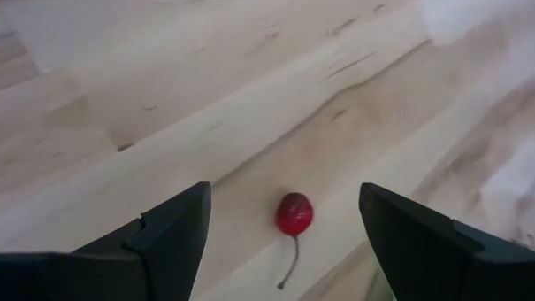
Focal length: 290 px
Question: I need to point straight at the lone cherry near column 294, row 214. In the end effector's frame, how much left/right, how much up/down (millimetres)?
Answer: right by 8; down by 36

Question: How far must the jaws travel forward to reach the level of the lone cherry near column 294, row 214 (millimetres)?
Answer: 40

